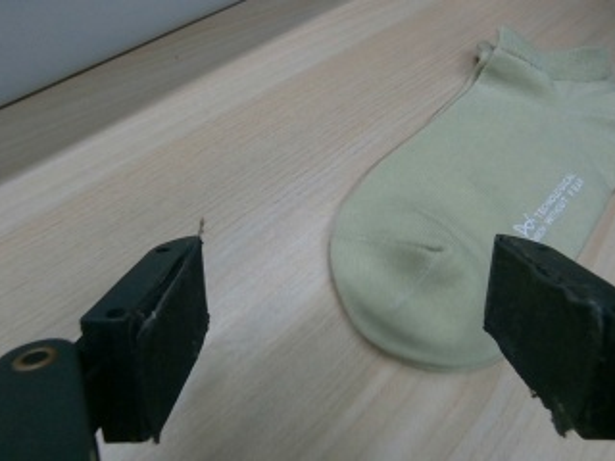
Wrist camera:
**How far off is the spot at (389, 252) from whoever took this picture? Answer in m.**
About 0.150 m from the camera.

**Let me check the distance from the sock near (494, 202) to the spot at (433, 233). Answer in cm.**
It comes to 3.4 cm.

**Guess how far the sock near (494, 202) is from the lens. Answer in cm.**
It's about 16.9 cm away.

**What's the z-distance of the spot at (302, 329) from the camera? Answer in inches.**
It's 5.2 in away.

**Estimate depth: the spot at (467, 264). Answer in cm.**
15.2 cm or so.

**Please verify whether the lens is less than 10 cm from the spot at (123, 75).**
no

